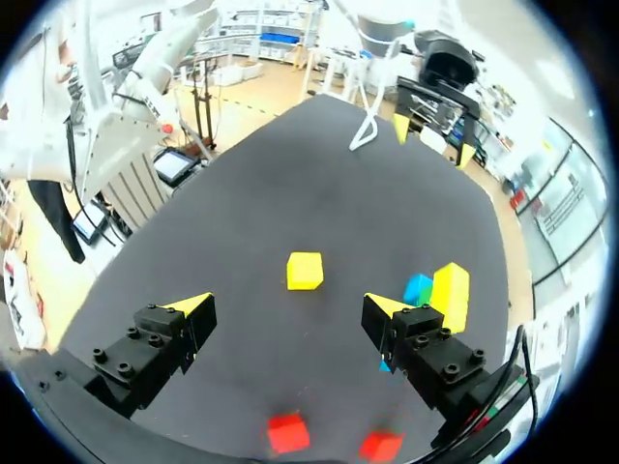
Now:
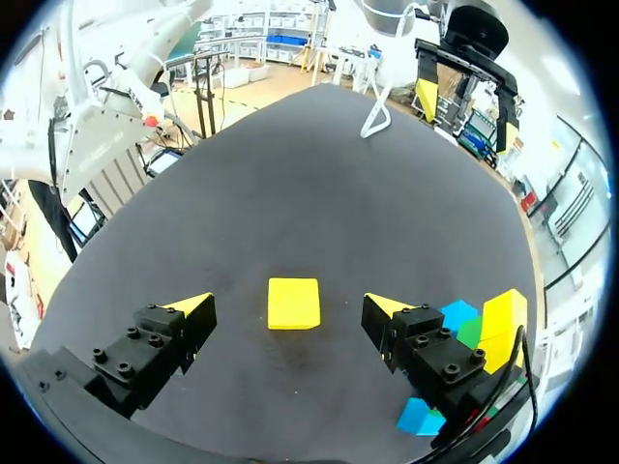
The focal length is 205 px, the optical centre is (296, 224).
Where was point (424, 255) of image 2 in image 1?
[397, 242]
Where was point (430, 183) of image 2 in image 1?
[407, 186]
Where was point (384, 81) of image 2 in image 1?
[376, 81]
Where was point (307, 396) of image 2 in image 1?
[319, 336]
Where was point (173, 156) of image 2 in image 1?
[176, 156]
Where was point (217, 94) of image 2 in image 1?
[213, 94]
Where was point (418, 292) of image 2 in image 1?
[392, 267]
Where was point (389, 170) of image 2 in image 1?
[372, 177]
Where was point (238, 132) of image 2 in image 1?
[253, 146]
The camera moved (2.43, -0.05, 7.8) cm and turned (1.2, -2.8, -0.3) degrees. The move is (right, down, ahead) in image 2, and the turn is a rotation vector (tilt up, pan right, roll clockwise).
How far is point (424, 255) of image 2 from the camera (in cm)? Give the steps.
Match in image 1: (397, 242)
Lens distortion: too large to triangulate
Estimated depth ~ 18.2 cm
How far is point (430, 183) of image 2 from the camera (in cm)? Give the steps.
Match in image 1: (407, 186)
Lens distortion: too large to triangulate
Estimated depth ~ 25.8 cm
